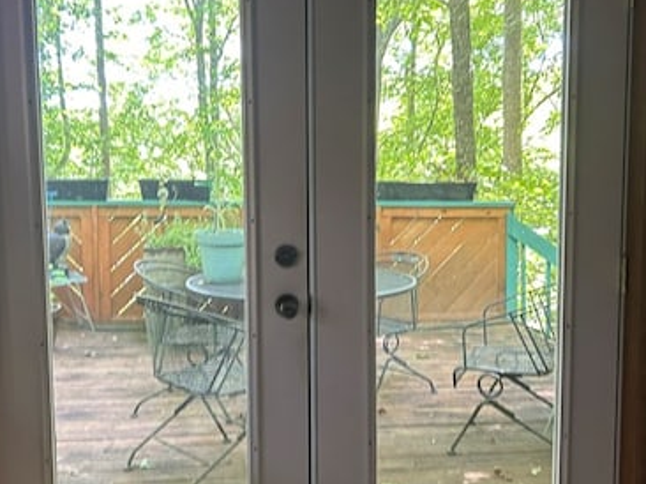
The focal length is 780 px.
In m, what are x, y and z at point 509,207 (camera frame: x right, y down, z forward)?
(0.47, -0.09, 2.00)

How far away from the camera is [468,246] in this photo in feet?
6.55

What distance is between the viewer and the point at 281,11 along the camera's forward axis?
6.10 ft

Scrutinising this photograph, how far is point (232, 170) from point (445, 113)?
0.55 meters

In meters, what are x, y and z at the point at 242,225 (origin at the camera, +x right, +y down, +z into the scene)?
(-0.20, -0.04, 1.92)

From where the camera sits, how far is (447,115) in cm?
194

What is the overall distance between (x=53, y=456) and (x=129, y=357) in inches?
12.2

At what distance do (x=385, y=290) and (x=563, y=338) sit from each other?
1.59 feet

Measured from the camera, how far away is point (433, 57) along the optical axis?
1917 millimetres

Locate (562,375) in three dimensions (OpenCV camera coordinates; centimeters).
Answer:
(62, 35, 206)

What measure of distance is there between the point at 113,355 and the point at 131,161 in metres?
0.49

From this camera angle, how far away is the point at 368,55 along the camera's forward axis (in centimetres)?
190

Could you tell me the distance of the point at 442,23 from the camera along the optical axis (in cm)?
191

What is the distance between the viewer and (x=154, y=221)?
1.90 meters

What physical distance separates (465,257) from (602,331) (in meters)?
0.41

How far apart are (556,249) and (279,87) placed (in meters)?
0.82

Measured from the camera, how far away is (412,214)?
77.4 inches

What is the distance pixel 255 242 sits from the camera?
1920 mm
